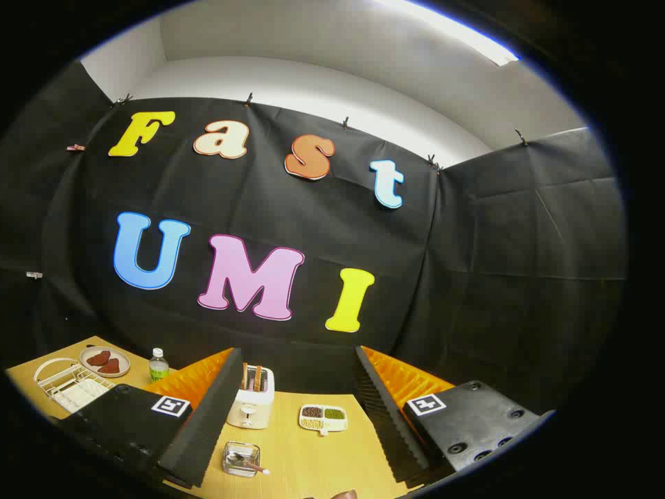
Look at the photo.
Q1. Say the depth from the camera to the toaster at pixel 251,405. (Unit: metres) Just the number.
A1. 0.372

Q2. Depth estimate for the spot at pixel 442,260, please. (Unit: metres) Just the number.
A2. 0.969

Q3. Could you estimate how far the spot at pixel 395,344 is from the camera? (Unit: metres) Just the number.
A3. 0.948

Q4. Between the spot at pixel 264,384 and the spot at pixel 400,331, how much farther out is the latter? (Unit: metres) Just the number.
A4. 0.472

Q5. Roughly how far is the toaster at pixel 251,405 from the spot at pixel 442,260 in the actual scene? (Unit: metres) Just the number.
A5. 0.971

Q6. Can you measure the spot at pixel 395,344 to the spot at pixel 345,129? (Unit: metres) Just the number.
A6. 1.170

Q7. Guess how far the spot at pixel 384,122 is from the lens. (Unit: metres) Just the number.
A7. 1.072

